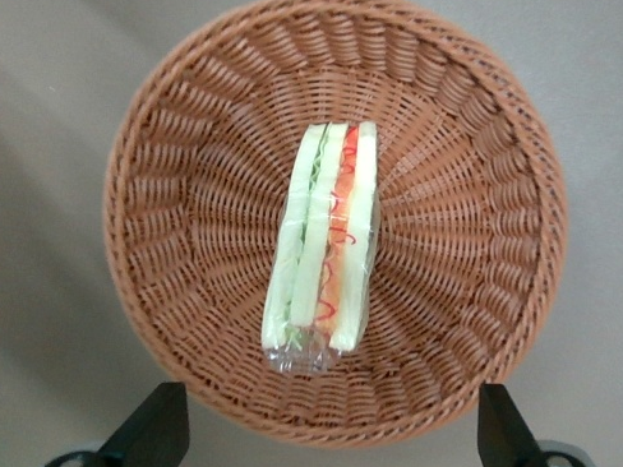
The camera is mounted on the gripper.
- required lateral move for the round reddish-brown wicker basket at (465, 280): Right
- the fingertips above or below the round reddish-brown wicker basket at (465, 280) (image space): Below
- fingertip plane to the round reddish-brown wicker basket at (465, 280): 18.8 centimetres
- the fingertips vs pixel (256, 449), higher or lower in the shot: Higher
